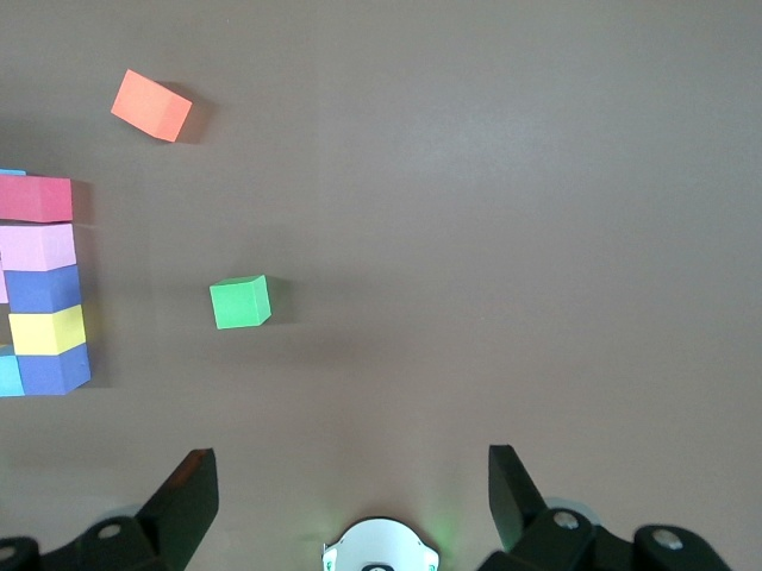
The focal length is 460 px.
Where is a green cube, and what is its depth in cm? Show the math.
Location: (239, 297)
Opposite edges: (213, 306), (268, 298)
Apparent size = sqrt((268 - 213)^2 + (306 - 298)^2) = 56 px
Actual size: about 7.3 cm
Depth = focal length * actual size / apparent size = 460 * 7.3 / 56 = 60.0 cm
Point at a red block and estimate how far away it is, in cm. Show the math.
Location: (30, 199)
Opposite edges: (36, 176), (36, 221)
Apparent size = 221 - 176 = 45 px
Actual size: about 5.9 cm
Depth = focal length * actual size / apparent size = 460 * 5.9 / 45 = 60.3 cm
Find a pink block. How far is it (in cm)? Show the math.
Location: (30, 249)
Opposite edges: (36, 225), (38, 270)
Apparent size = sqrt((38 - 36)^2 + (270 - 225)^2) = 45 px
Actual size: about 6.1 cm
Depth = focal length * actual size / apparent size = 460 * 6.1 / 45 = 62.4 cm
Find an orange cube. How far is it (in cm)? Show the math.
Location: (155, 110)
Opposite edges: (139, 129), (161, 85)
Apparent size = sqrt((161 - 139)^2 + (129 - 85)^2) = 49 px
Actual size: about 6.1 cm
Depth = focal length * actual size / apparent size = 460 * 6.1 / 49 = 57.3 cm
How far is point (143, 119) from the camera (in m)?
0.58
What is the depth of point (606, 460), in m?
0.71
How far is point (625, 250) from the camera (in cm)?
65.0
